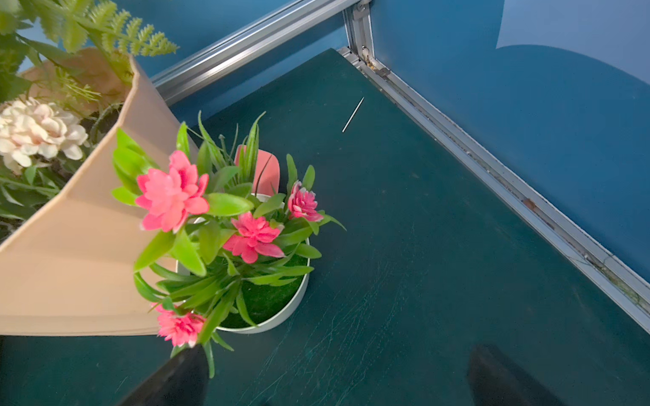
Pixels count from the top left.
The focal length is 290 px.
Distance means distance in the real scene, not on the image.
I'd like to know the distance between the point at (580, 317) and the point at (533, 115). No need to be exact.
roughly 181 mm
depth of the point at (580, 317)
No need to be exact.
Estimated at 218 mm.
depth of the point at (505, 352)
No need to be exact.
Somewhere near 219 mm.
